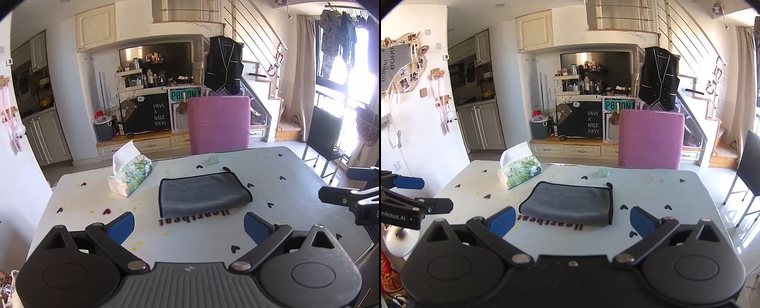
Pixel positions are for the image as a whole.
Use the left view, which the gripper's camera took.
depth check: the black chair near (325, 140) beyond the surface at (177, 107)? Return a boolean.
Answer: False
Depth estimate for the white table near (296, 189), please. Use centimetres. Digits only.
Answer: 60
Check if the pink chair near (218, 124) is closer to camera than the small green round lid near (213, 159). Return a boolean.
Answer: False
Is the tissue box near (130, 174) located more distant from the camera compared to the surface at (308, 106)? Return a boolean.
Answer: False
